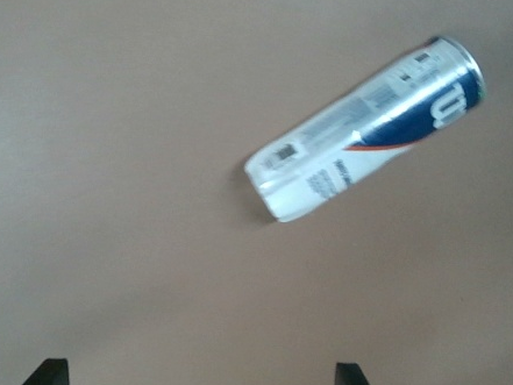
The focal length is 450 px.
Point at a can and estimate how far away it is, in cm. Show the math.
Position in the image: (367, 130)
Edges: (258, 196), (474, 60)
Size in pixels = √((474 - 258)² + (196 - 60)²) = 255 px
Actual size ≈ 21.5 cm
Distance from the camera = focal length · actual size / size in pixels = 450 · 21.5 / 255 = 37.9 cm
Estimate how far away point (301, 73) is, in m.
0.45
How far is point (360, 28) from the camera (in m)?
0.43
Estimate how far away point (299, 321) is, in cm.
52.4
